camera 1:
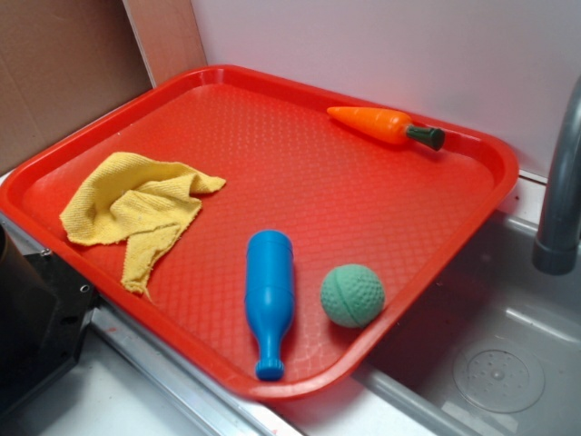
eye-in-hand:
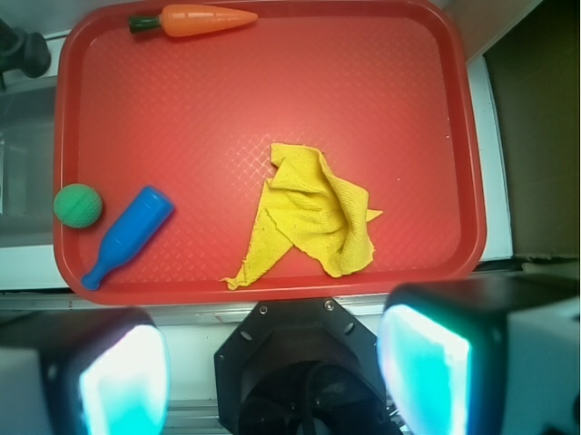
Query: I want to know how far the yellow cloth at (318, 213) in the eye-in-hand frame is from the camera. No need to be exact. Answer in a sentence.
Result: It's about 27 cm away.
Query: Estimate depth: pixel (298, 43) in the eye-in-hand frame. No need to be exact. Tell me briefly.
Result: Approximately 30 cm.
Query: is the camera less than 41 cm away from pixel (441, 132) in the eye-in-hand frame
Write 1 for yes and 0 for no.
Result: 1
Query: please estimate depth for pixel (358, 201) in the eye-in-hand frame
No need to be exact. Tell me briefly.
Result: About 24 cm from the camera.
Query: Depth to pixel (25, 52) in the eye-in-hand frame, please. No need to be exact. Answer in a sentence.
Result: Its depth is about 27 cm.
